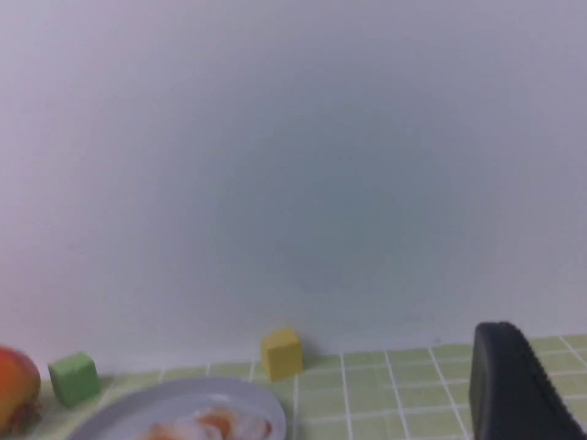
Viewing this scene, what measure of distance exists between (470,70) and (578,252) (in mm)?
231

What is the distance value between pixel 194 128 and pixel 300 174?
11.3 centimetres

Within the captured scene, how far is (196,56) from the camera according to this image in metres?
0.539

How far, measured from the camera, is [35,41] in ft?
1.777

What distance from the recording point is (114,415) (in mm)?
523

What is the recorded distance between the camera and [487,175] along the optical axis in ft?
1.839

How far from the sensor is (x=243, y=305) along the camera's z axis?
0.610 m

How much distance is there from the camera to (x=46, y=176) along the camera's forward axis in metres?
0.579

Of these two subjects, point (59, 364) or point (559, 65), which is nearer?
point (559, 65)

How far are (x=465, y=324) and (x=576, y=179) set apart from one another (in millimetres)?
194

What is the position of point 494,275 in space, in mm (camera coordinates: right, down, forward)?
(219, 60, 589)

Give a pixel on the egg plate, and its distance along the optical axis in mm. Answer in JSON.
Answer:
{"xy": [176, 397], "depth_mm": 548}

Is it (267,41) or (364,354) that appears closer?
(267,41)

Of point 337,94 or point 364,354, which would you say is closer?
point 337,94

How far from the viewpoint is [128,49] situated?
540mm

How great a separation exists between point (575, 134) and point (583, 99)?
3.4 cm

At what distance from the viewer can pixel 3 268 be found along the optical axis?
61.0 cm

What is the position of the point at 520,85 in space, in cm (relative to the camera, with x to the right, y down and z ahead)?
(22.3, -13.2, 53.5)
